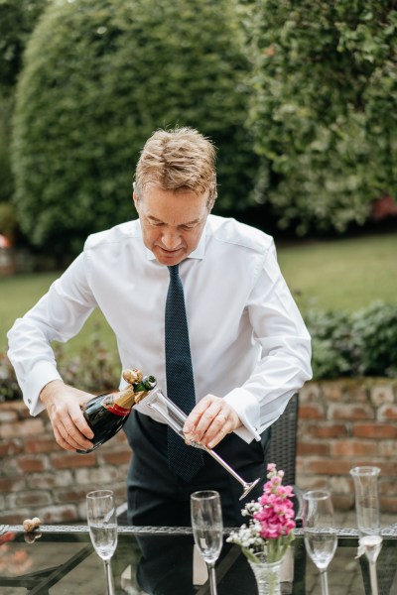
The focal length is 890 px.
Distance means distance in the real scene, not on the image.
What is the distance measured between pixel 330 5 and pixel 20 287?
721 cm

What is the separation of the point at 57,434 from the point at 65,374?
2.53m

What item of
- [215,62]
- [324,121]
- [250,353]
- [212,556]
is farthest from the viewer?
[215,62]

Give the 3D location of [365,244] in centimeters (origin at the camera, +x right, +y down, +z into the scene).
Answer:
(218, -69, 1161)

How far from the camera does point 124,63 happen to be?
7.52 metres

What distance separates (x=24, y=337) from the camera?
2748 millimetres

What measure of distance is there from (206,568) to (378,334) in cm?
273

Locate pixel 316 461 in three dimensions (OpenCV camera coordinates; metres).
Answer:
(0.61, 0.85, 4.63)

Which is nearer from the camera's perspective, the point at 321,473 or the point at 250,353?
the point at 250,353

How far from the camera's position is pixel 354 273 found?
32.2ft

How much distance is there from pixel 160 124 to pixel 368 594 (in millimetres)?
6158

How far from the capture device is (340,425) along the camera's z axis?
4562mm

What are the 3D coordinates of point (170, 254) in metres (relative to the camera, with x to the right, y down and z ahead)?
(-0.08, -0.12, 2.40)

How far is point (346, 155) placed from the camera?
14.5 feet

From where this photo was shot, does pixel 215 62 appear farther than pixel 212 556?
Yes

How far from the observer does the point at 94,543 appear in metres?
2.03

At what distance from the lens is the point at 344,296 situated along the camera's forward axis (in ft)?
29.1

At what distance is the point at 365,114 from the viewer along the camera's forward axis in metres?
4.15

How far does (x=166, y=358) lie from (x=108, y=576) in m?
0.70

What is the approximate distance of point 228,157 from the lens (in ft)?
27.2

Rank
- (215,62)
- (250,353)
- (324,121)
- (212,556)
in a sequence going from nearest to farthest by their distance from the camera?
1. (212,556)
2. (250,353)
3. (324,121)
4. (215,62)

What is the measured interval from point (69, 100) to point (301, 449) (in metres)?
4.41

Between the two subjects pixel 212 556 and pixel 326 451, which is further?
pixel 326 451
